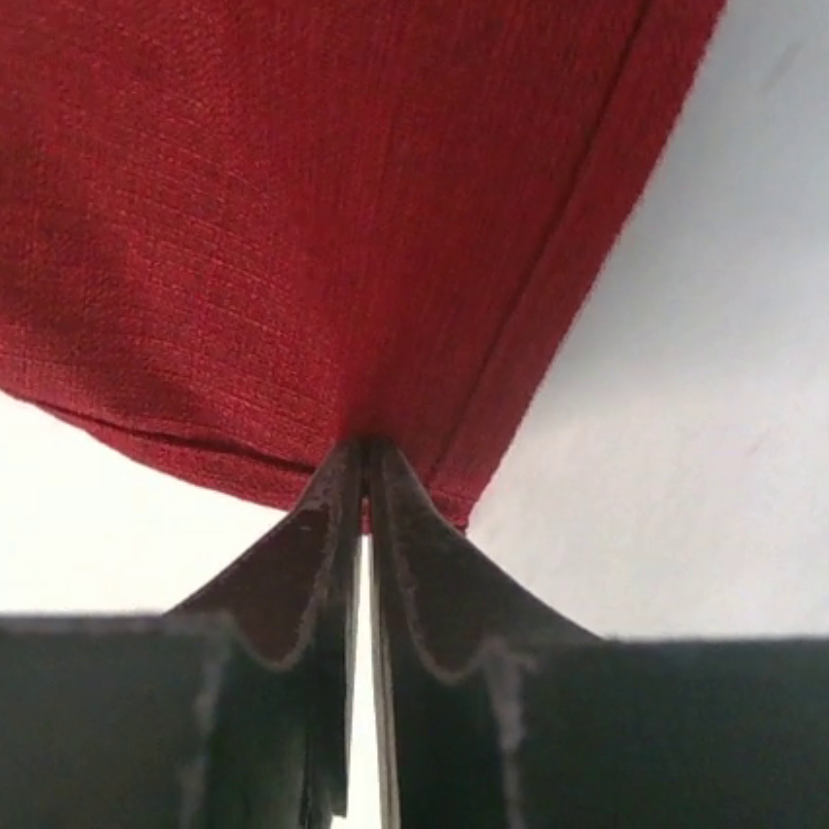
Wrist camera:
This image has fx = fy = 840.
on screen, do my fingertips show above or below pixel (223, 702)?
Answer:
above
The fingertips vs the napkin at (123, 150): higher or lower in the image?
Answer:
lower
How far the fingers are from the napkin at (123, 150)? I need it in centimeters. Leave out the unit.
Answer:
6.5
